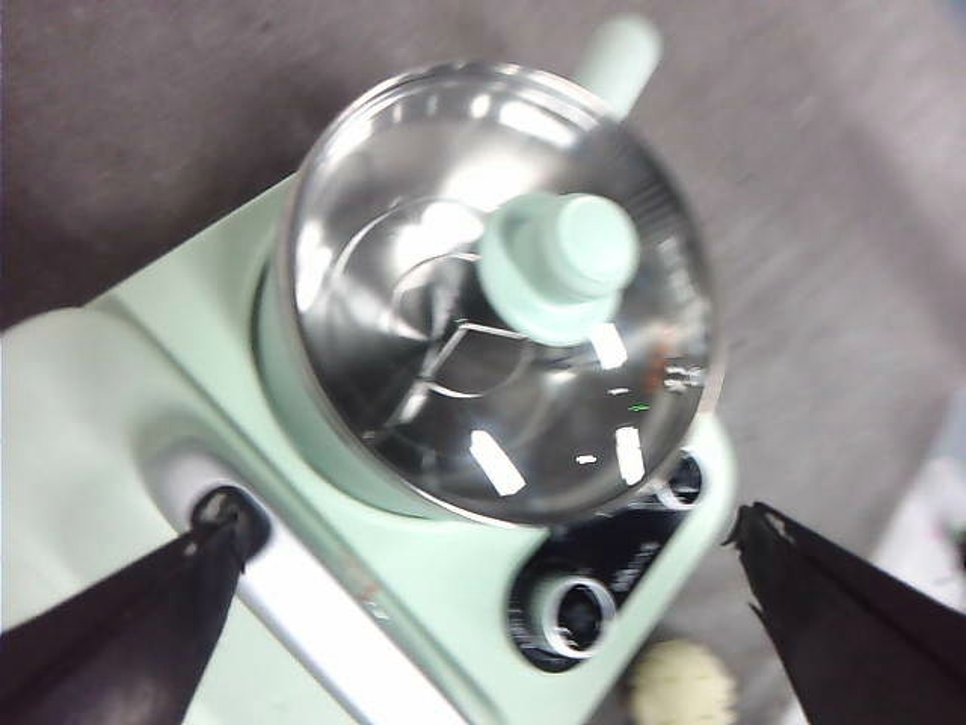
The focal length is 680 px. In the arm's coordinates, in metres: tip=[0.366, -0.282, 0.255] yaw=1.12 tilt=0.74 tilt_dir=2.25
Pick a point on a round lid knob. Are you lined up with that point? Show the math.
Round lid knob: at (562, 268)
Spot straight below the gripper: (346, 555)
Error right in the image ≈ 0.033 m
Error up in the image ≈ 0.072 m
Image right, in the arm's axes = (cos(yaw), sin(yaw)) = (cos(1.12), sin(1.12)) = (0.436, 0.900)
Image up, in the arm's axes = (-sin(yaw), cos(yaw)) = (-0.900, 0.436)
Move = error right × image right + error up × image up = 0.033 × (0.436, 0.900) + 0.072 × (-0.900, 0.436) = (-0.050, 0.061) m
Target = tip + move = (0.366, -0.282) + (-0.050, 0.061) = (0.316, -0.221) m
Distance to move = √((-0.050)² + 0.061²) = 0.079 m
Lined up (within 0.02 m)? 0.079 ≥ 0.02, so no
